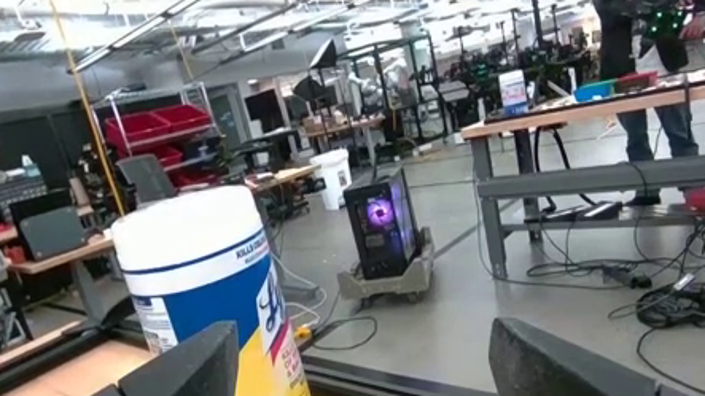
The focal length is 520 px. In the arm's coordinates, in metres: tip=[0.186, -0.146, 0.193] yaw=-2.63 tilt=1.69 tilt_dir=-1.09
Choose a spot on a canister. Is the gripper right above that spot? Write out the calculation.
Canister: at (263, 388)
Going straight down, the gripper lands: below the picture
Error right in the picture ≈ -0.083 m
Error up in the picture ≈ 0.244 m
Picture right, in the arm's axes = (cos(yaw), sin(yaw)) = (cos(-2.63), sin(-2.63)) = (-0.872, -0.490)
Picture up, in the arm's axes = (-sin(yaw), cos(yaw)) = (0.490, -0.872)
Move = error right · picture right + error up · picture up = -0.083 · (-0.872, -0.490) + 0.244 · (0.490, -0.872) = (0.192, -0.172) m
New position = tip + move = (0.186, -0.146) + (0.192, -0.172) = (0.378, -0.318) m
Distance to move = √(0.192² + (-0.172)²) = 0.258 m
Lined up (within 0.02 m)? 0.258 ≥ 0.02, so no
